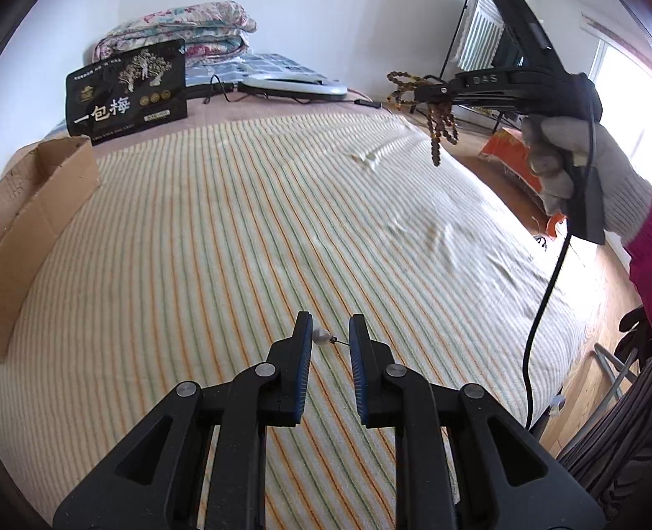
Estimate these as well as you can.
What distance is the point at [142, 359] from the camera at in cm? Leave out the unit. 12.5
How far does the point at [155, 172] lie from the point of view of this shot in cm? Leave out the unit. 23.6
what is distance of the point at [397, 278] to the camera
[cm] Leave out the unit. 20.7
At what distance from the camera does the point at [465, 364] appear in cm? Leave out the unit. 16.5
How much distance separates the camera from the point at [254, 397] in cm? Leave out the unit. 6.7
